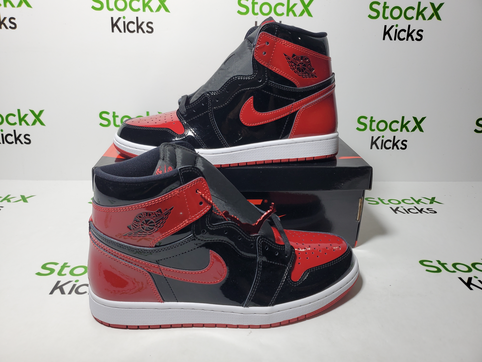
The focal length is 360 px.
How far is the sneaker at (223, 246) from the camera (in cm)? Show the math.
Edges: (88, 260), (357, 260)
Physical size across the line of sight ≈ 28.5 cm
Size in the image = 357 − 88 = 269 px
Distance from the camera = focal length × physical size / size in the image = 360 × 28.5 / 269 = 38.1 cm
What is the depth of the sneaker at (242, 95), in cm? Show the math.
Edges: (114, 136), (336, 119)
Physical size across the line of sight ≈ 28.5 cm
Size in the image = √((336 − 114)² + (136 − 119)²) = 223 px
Distance from the camera = focal length × physical size / size in the image = 360 × 28.5 / 223 = 46.0 cm
